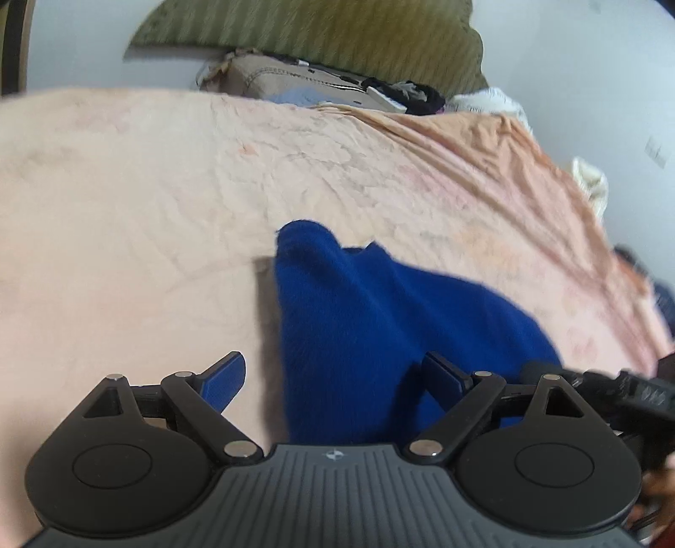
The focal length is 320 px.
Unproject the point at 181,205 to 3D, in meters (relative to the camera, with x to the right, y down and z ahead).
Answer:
(-0.122, -0.059, 0.225)

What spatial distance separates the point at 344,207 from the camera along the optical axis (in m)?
0.304

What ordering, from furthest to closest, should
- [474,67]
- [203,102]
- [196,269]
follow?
[474,67] > [203,102] > [196,269]

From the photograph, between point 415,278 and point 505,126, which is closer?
point 415,278

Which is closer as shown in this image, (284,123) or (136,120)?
(136,120)

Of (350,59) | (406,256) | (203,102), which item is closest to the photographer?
(406,256)

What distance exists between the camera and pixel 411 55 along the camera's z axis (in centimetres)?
127.5

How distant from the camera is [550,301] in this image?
0.342 meters

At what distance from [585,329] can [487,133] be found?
493mm

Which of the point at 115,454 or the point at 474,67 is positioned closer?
the point at 115,454

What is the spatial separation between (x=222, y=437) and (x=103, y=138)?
1.141ft

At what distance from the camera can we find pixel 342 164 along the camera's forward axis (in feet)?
1.211

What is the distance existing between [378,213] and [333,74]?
1.052 m

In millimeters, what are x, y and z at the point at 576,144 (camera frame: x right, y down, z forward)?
(1557, -872, 1446)

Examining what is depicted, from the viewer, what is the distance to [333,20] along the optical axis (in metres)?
0.978

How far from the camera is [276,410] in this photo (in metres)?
0.154

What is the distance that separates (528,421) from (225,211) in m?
0.240

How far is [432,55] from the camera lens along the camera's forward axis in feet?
4.328

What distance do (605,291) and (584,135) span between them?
1740 millimetres

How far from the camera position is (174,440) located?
0.059 meters

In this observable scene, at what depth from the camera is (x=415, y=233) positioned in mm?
318

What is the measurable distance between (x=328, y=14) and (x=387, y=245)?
124.3cm

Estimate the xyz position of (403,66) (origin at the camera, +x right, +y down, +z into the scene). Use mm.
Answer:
(351, -1088, 1317)
